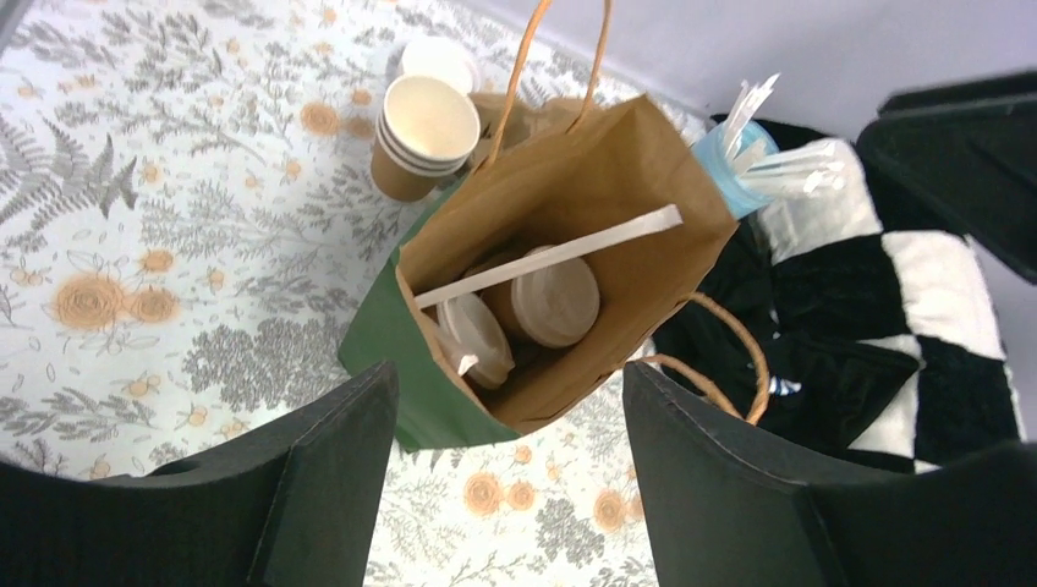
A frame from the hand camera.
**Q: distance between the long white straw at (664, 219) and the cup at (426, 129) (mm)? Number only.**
231

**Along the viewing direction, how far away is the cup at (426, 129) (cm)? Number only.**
46

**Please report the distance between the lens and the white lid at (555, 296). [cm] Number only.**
45

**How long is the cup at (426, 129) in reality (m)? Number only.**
0.12

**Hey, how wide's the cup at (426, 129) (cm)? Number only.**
8

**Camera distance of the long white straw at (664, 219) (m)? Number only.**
0.34

